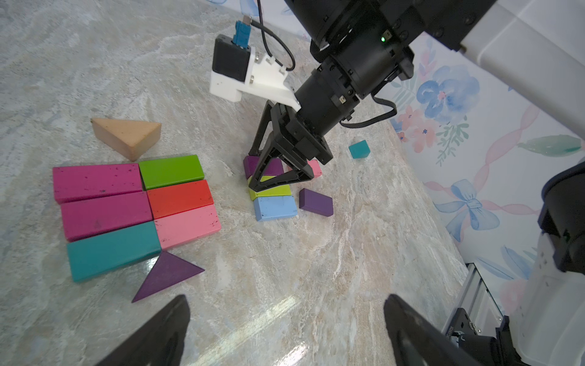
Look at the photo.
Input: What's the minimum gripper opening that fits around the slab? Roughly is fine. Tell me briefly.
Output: Approximately 3 cm.
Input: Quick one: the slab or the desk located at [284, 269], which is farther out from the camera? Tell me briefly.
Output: Looks like the desk.
